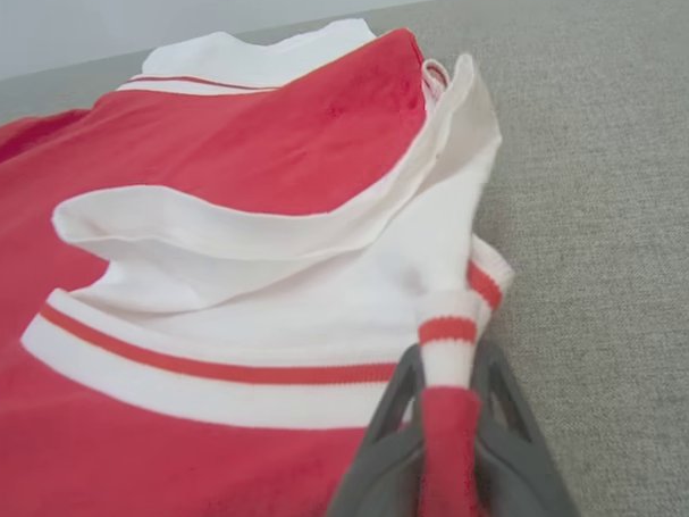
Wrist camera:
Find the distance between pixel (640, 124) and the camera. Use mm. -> 218 millimeters.
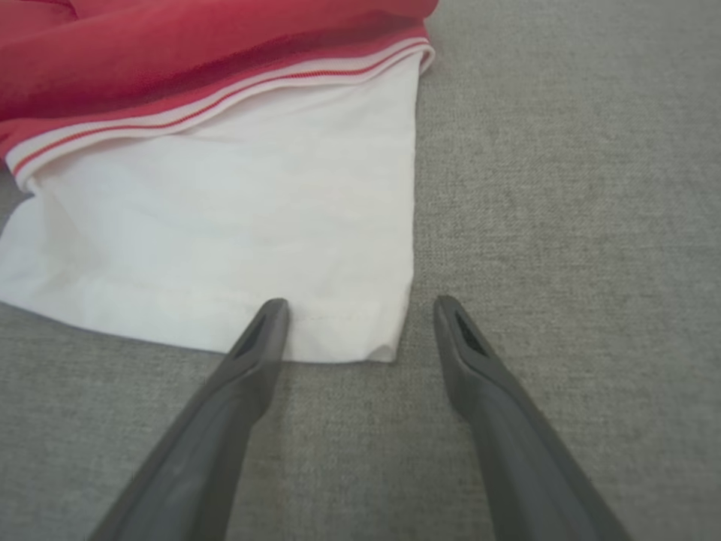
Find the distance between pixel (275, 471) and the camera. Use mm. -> 86 millimeters.
